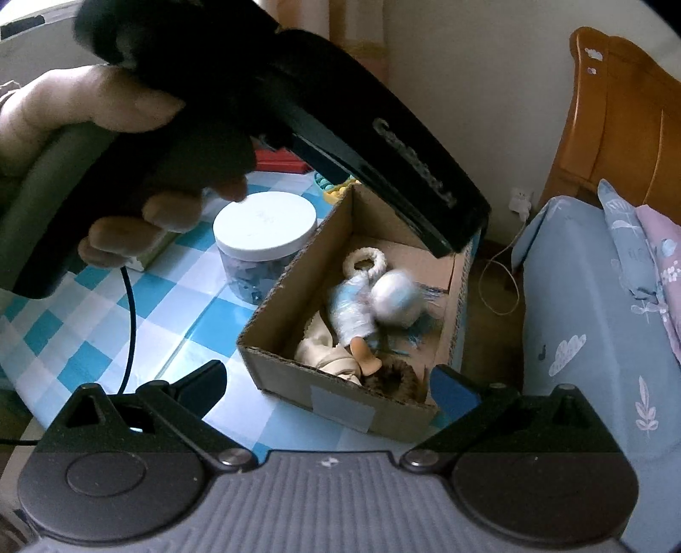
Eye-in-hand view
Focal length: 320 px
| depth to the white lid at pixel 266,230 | 10 inches |
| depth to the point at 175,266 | 13 inches |
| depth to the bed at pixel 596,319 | 17 inches |
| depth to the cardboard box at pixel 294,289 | 10 inches |
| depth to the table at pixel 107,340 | 10 inches |
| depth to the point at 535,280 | 31 inches |
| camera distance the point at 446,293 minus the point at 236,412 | 3 inches |
